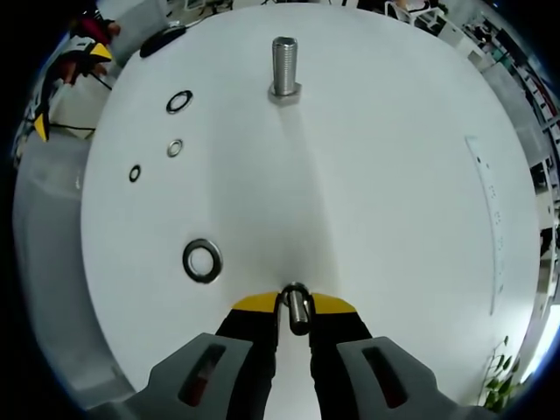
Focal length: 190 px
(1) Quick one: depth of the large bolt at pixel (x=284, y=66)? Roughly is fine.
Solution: Around 0.11 meters.
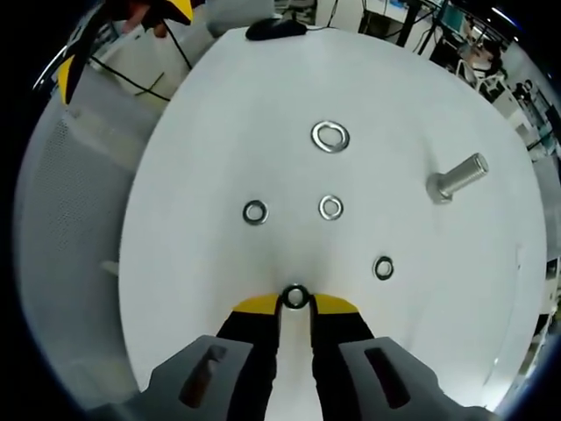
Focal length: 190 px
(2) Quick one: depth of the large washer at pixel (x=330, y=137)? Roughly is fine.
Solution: Around 0.15 meters.
